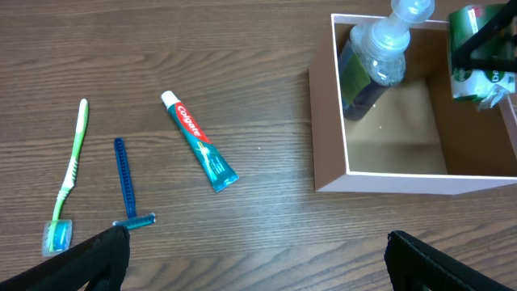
In the camera's view, which way would the green toothbrush @ (69, 174) need to slide to line up with the toothpaste tube @ (198, 140): right or left?
right
Want the blue razor @ (125, 183) closer to the image centre? Push it from which side, right or left?
left
If the gripper moved left, as seen from its wrist camera, would that carry it toward the green toothbrush @ (69, 174)?
yes
